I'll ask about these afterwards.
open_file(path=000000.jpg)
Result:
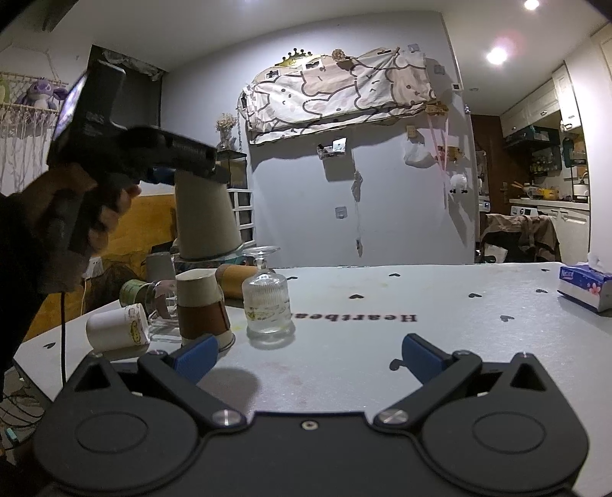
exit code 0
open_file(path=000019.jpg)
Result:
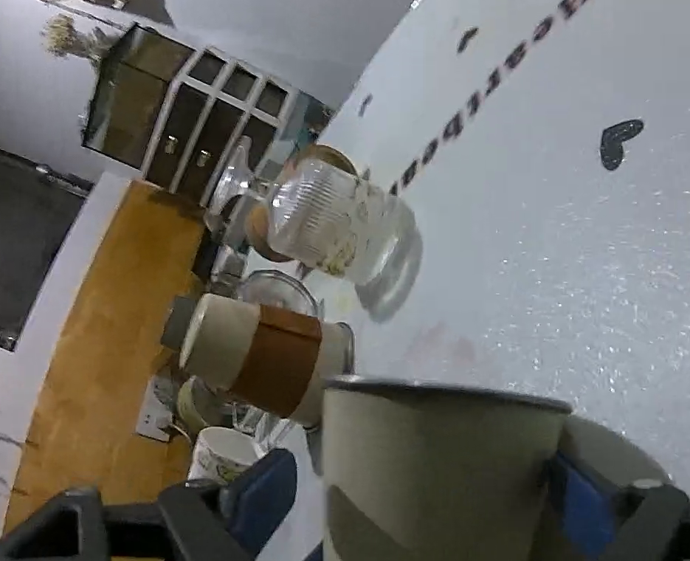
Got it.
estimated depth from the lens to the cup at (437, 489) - 110 mm
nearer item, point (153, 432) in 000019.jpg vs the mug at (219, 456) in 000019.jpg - The mug at (219, 456) in 000019.jpg
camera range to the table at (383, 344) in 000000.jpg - 347 mm
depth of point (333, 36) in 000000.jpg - 1133 mm
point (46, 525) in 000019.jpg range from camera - 76 mm
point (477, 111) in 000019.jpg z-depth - 332 mm
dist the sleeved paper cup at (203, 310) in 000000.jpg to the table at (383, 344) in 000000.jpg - 238 mm
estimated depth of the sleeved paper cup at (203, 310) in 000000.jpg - 352 mm
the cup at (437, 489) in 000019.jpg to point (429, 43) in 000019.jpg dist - 474 mm
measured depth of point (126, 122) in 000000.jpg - 1236 mm
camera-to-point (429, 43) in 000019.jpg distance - 492 mm
